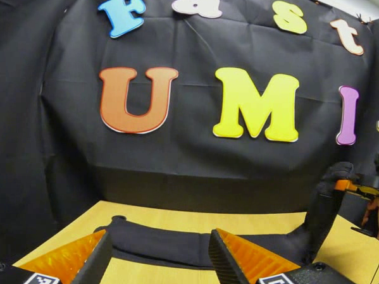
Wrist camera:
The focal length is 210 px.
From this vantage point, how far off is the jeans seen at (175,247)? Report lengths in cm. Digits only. 47.8
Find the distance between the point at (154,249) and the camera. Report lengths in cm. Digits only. 45.2
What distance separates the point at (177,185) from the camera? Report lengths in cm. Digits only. 73.7
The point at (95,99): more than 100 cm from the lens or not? no
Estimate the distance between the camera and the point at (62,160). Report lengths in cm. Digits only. 72.3
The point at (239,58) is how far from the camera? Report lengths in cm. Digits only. 71.1
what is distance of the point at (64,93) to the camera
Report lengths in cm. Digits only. 69.3
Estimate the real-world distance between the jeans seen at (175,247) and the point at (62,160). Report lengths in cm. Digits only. 60.3
